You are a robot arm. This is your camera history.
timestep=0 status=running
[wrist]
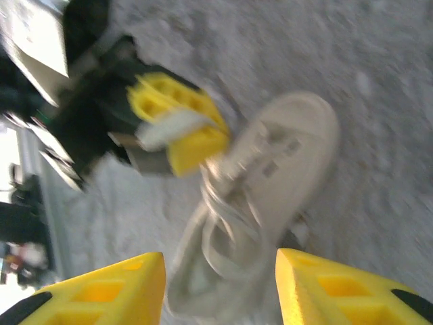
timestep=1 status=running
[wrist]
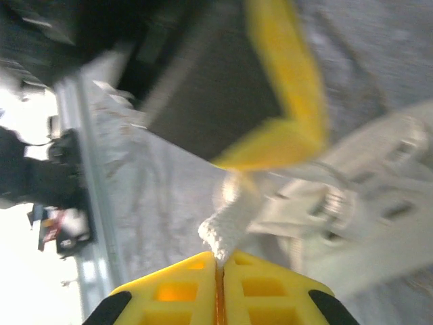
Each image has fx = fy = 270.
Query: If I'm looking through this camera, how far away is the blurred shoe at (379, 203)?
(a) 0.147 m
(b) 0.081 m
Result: a
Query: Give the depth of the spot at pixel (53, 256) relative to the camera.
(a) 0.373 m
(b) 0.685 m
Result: a
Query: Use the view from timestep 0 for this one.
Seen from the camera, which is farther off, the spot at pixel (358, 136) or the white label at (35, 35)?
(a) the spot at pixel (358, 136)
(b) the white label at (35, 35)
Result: a
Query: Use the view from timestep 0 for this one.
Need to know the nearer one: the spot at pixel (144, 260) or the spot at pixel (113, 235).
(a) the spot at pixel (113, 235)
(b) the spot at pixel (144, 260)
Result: b
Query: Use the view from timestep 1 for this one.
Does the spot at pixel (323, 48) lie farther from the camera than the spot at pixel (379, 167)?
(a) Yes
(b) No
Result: a
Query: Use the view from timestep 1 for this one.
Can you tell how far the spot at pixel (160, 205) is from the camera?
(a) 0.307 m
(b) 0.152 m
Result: a
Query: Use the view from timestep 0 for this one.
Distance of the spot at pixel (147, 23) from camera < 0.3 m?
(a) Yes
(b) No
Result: b
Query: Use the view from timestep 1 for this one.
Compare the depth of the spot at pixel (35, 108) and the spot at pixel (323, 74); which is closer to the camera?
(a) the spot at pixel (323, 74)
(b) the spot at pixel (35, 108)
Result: a
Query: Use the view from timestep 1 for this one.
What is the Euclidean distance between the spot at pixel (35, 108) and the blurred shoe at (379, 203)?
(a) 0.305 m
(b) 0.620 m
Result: b
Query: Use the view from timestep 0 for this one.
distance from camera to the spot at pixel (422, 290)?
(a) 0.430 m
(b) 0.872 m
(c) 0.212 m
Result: c
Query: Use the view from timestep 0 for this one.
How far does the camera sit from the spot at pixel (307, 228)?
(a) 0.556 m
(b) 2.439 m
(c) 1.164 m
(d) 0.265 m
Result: d
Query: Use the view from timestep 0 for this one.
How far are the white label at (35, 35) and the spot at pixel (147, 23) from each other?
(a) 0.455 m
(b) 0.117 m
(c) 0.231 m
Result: a
